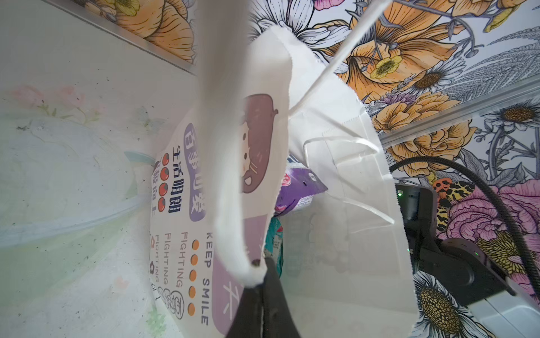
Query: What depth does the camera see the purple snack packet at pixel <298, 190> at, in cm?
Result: About 18.9 centimeters.
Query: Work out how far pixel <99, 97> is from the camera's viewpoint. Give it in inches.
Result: Its depth is about 11.0 inches.
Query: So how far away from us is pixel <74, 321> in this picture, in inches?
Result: Somewhere near 8.1 inches.
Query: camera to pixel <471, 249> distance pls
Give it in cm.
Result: About 26.9 centimeters.
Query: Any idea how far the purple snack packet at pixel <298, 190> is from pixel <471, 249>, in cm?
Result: It comes to 28.7 centimeters.
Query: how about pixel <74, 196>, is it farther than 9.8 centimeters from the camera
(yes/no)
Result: Yes.
